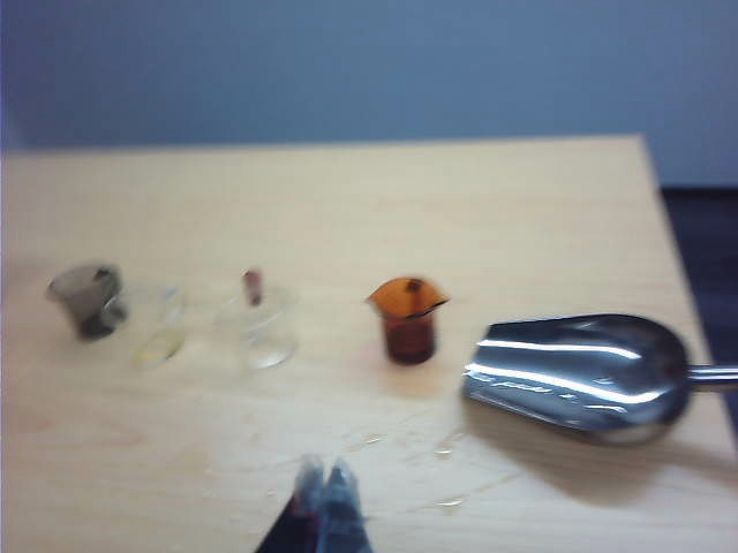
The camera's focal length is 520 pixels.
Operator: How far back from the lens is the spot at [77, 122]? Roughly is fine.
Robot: 230 centimetres
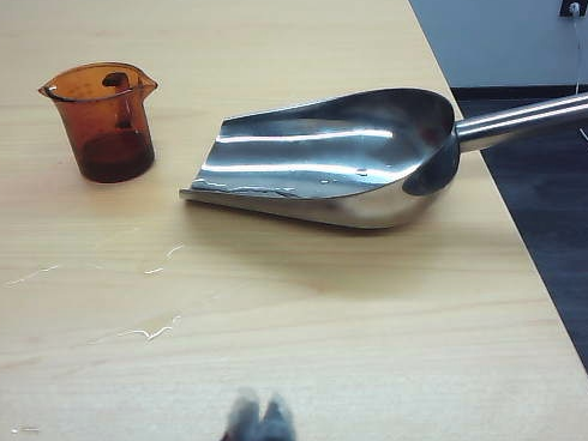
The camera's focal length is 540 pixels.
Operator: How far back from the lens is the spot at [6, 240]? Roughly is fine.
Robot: 33 centimetres
